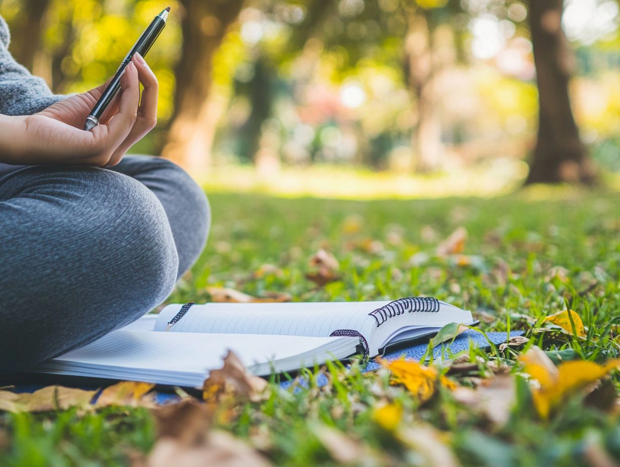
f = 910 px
**Say the depth of the spot at pixel (243, 322). Use m.**
Maybe 0.897 m.

**In terms of depth, which comes first from the camera: the spot at pixel (177, 192) or the spot at pixel (152, 219)?**
It's the spot at pixel (152, 219).

**Tell me the distance from the viewpoint to the black pen near (115, 80). Use m.**
Around 0.841 m.

